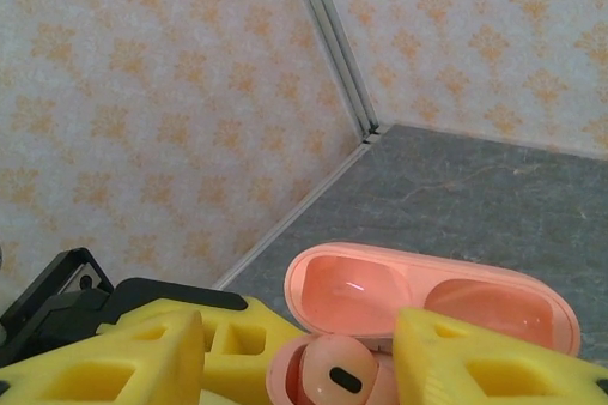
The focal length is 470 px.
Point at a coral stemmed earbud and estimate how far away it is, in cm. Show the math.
Location: (338, 374)
Opposite edges: (302, 361), (371, 389)
Size in the image = √((371 - 302)² + (389 - 361)²) = 74 px
Physical size ≈ 1.6 cm
Distance from the camera = focal length · physical size / size in the image = 470 · 1.6 / 74 = 10.2 cm
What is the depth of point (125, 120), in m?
0.66
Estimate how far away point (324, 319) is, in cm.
10.8
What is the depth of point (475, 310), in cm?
10.0
